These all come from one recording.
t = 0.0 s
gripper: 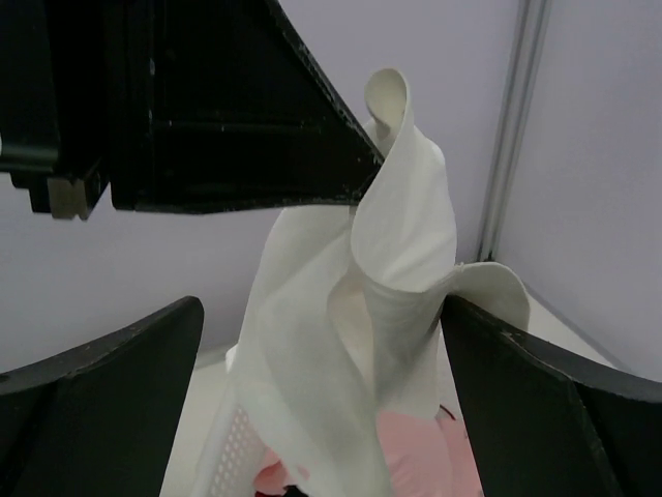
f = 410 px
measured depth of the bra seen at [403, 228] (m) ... 0.133
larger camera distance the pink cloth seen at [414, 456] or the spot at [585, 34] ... spot at [585, 34]
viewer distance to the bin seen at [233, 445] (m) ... 0.414
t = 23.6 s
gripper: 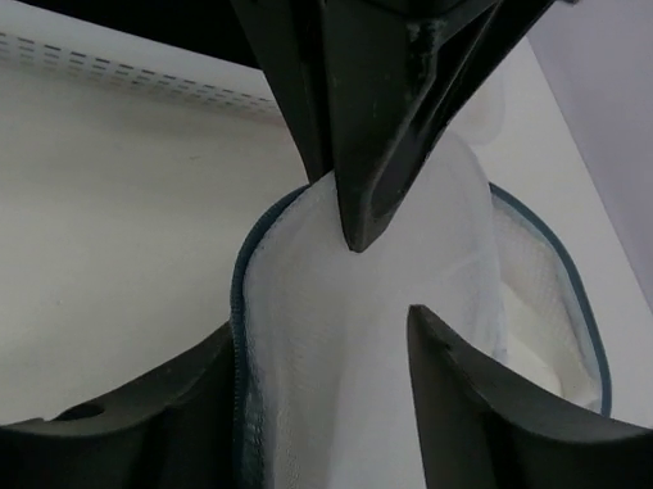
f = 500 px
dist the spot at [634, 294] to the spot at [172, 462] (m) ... 0.633
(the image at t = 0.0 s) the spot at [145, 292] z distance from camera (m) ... 0.597
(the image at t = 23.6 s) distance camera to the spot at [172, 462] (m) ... 0.069
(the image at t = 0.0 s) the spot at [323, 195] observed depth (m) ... 0.132
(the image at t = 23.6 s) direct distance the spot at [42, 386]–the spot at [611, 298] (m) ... 0.543
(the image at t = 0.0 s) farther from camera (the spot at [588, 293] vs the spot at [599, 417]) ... spot at [588, 293]
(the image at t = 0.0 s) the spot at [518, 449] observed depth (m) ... 0.092
